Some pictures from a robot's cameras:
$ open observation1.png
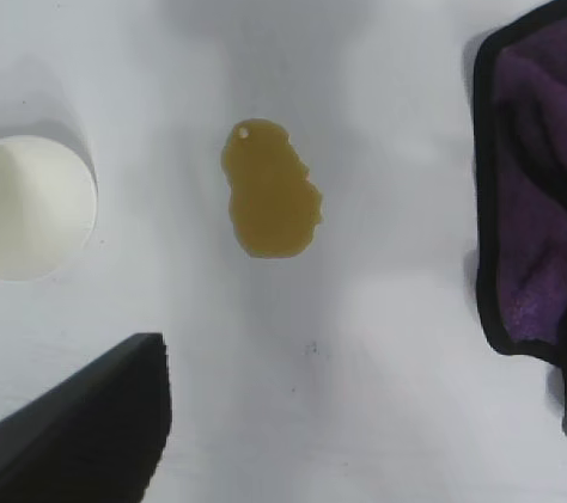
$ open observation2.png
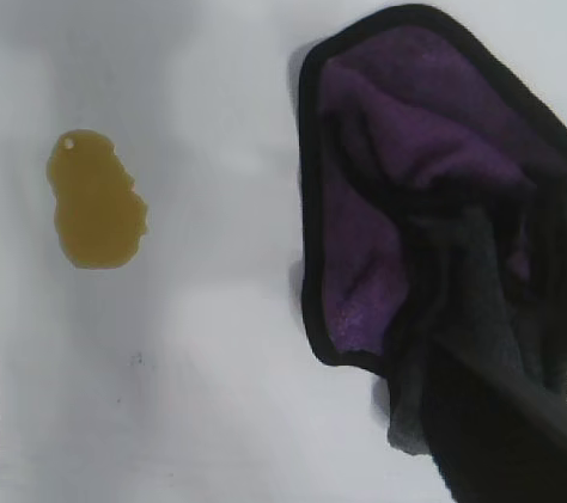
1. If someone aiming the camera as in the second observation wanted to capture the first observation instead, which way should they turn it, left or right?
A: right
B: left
B
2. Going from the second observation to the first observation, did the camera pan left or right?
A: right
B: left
B
